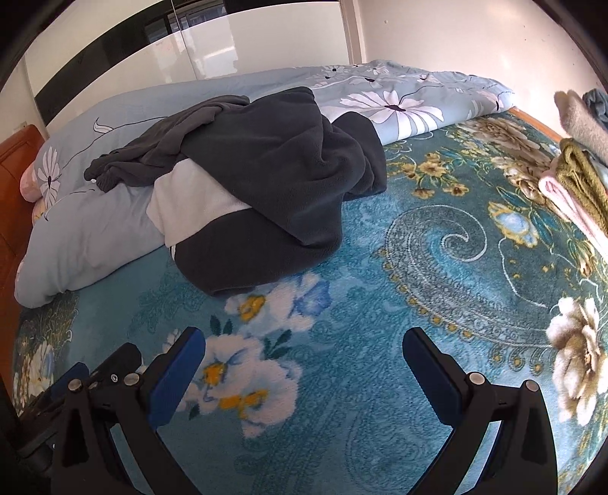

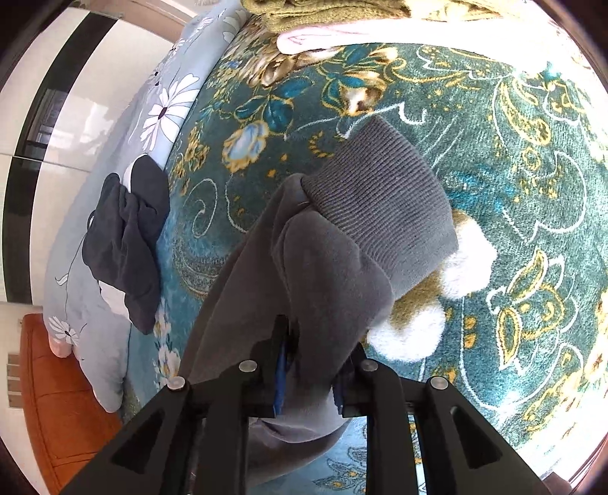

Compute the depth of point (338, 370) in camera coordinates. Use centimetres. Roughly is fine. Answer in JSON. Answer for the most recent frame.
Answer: {"result_cm": 9}
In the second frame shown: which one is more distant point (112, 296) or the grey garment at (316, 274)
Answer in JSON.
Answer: {"result": "point (112, 296)"}
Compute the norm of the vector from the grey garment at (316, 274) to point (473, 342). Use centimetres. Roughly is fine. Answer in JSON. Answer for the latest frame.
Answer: {"result_cm": 11}
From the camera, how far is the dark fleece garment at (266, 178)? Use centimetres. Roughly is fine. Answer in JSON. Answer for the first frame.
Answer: {"result_cm": 23}
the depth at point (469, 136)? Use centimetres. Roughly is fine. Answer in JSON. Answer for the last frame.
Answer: {"result_cm": 12}
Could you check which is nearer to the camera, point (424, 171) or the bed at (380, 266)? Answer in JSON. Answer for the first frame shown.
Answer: {"result": "bed at (380, 266)"}
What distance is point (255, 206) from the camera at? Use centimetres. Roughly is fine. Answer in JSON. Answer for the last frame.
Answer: {"result_cm": 23}
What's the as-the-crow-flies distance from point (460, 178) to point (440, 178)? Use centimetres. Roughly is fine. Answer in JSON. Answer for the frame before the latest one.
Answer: {"result_cm": 4}
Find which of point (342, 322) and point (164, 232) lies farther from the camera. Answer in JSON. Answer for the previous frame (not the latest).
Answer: {"result": "point (164, 232)"}
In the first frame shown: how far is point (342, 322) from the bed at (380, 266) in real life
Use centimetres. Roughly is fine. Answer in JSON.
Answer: {"result_cm": 7}
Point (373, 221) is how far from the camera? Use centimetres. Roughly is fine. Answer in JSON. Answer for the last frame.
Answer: {"result_cm": 10}
